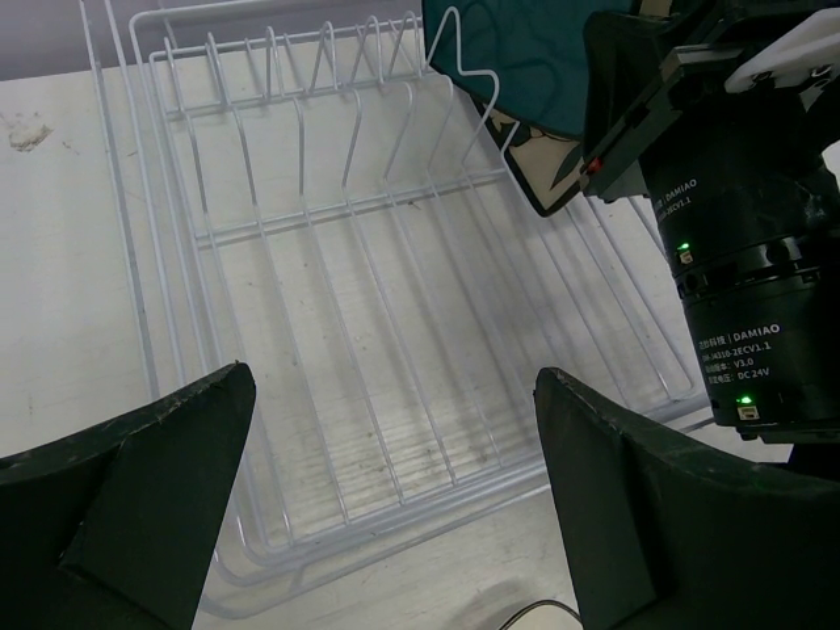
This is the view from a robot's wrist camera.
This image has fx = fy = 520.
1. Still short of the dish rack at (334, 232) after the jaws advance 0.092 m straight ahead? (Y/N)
Y
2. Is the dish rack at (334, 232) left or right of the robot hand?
left
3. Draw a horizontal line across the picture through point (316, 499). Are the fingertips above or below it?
above
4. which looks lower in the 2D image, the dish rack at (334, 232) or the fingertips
the fingertips
